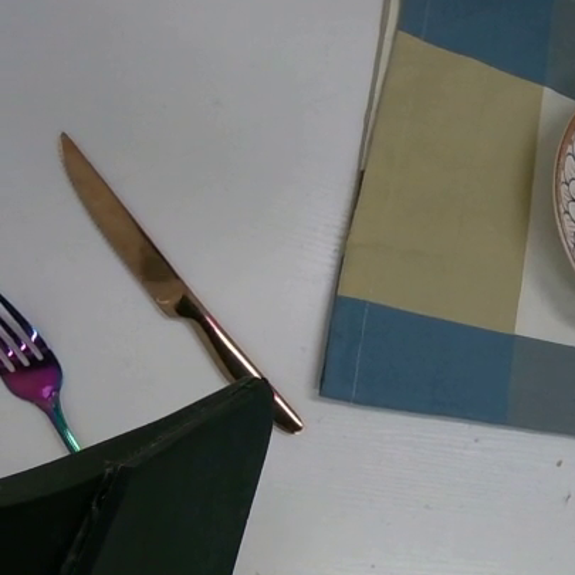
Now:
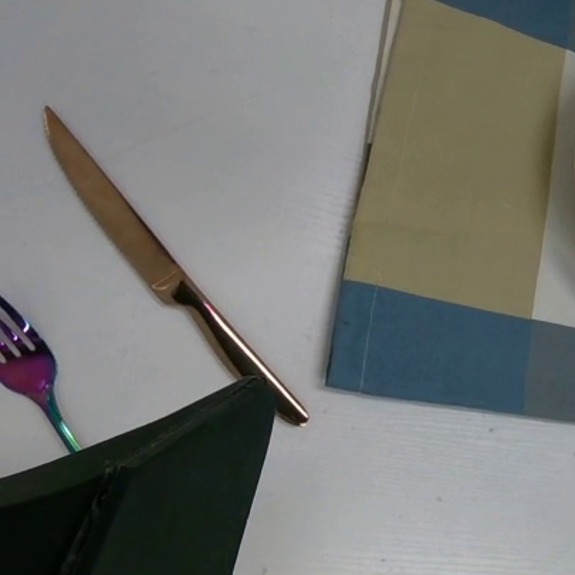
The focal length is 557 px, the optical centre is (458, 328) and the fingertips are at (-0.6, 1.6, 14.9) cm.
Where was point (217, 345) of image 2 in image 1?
[217, 356]
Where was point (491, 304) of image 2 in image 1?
[476, 320]
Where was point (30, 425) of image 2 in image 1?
[35, 431]
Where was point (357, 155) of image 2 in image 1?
[350, 181]
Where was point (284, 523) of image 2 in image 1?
[278, 529]
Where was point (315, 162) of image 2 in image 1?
[311, 187]
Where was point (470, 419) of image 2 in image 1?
[457, 429]
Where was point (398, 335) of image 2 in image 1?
[388, 348]
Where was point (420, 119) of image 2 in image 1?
[410, 149]
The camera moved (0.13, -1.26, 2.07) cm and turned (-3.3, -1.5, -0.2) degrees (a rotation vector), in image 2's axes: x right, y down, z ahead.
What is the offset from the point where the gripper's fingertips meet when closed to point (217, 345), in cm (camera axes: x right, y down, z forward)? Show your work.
In image 1: (217, 356)
Lens distortion: small
Corrected for the turn = (217, 356) rotated by (3.3, 1.5, 0.2) degrees = (234, 323)
Shift in y = 323 − 345 = -22 px
Pixels from centre = 323 − 328 = -5 px
Depth = (focal length × move down − pixels from centre × move ahead) ÷ shift = (557 × (-1.26) − (-5) × 2.07) ÷ (-22) = (-701.82 − (-10.35)) ÷ (-22) = -691.47 ÷ (-22) = 31.4 cm
Right of the camera = (x − centre x) × depth ÷ focal length = (217 − 458) × 31.4 ÷ 557 = -13.6 cm
Down from the camera = (y − centre y) × depth ÷ focal length = (345 − 328) × 31.4 ÷ 557 = 1.0 cm
From the fingertips = (right, down, depth) − fingertips = (-13.6, 1.0, 31.4) − (-0.6, 1.6, 14.9) = (-13.0, -0.6, 16.5) cm
Between the fingers? no
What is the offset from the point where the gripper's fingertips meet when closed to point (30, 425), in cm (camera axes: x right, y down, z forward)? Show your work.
In image 1: (35, 431)
Lens distortion: small
Corrected for the turn = (35, 431) rotated by (3.3, 1.5, 0.2) degrees = (61, 395)
Shift in x = 61 − 30 = 31 px
Pixels from centre = 61 − 458 = -397 px
Depth = (focal length × move right − pixels from centre × move ahead) ÷ shift = (557 × 0.13 − (-397) × 2.07) ÷ 31 = (72.41 − (-821.79)) ÷ 31 = 894.2 ÷ 31 = 28.8 cm
Right of the camera ≈ -22.4 cm
Down from the camera ≈ 5.0 cm
From the fingertips = (right, down, depth) − fingertips = (-22.4, 5.0, 28.8) − (-0.6, 1.6, 14.9) = (-21.8, 3.4, 13.9) cm
Between the fingers? no
